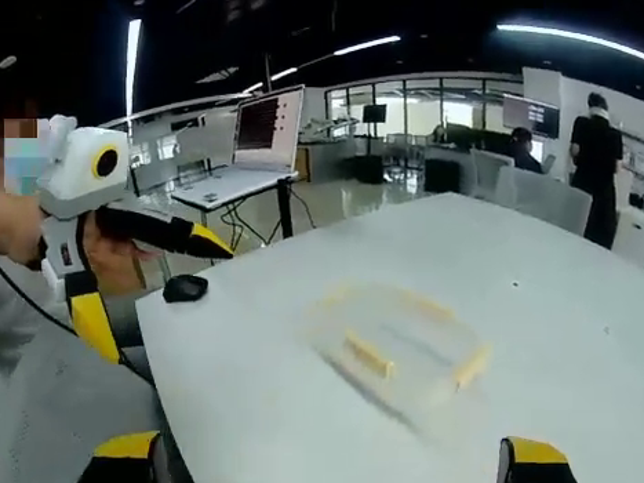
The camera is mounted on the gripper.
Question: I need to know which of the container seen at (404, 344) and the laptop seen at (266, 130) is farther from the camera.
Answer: the laptop

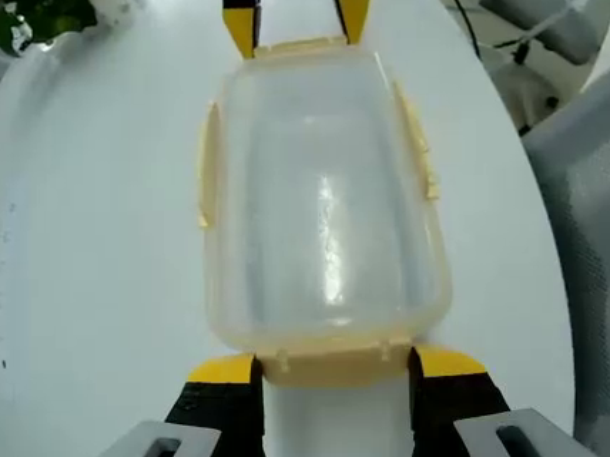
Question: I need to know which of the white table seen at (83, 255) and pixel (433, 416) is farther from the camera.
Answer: the white table seen at (83, 255)

